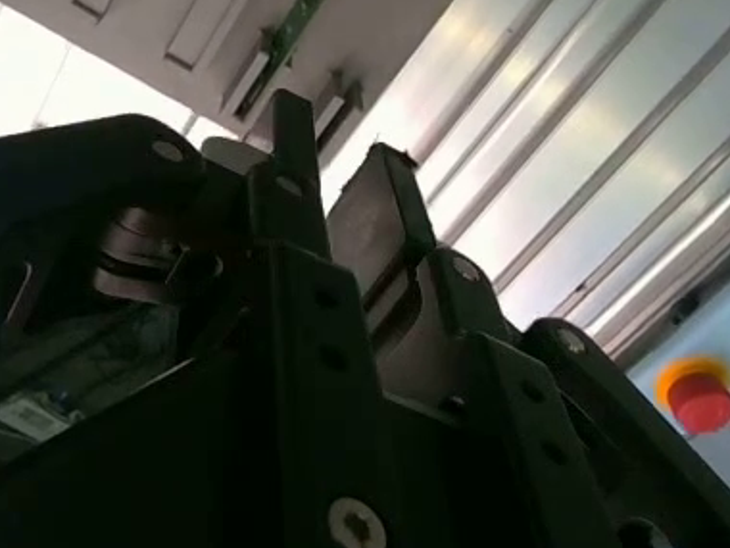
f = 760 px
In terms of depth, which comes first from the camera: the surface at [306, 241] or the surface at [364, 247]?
the surface at [306, 241]
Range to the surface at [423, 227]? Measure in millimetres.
138 millimeters
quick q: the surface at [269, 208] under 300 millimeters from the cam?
yes
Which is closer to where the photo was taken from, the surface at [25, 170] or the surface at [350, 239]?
the surface at [25, 170]
